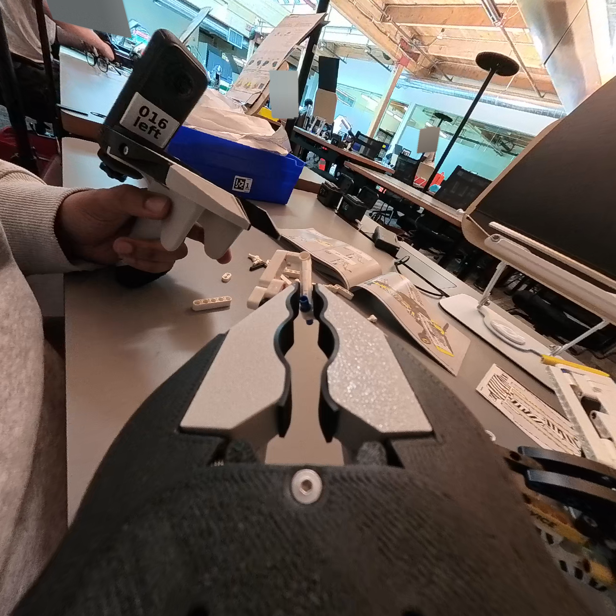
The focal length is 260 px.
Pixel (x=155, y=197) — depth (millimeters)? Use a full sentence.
Looking through the camera, pixel (x=155, y=197) is about 189 millimeters away.

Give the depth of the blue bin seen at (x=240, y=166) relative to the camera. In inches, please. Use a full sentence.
The distance between the lens and the blue bin seen at (x=240, y=166) is 19.9 inches.

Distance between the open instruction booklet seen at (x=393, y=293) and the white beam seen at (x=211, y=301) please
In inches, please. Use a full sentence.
From the open instruction booklet seen at (x=393, y=293) to the white beam seen at (x=211, y=301) it is 10.2 inches.

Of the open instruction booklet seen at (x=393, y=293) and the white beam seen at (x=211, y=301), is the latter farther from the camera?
No.

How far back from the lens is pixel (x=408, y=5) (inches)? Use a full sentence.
Pixel (x=408, y=5) is at a depth of 193.9 inches.

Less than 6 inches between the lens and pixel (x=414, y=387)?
Yes.

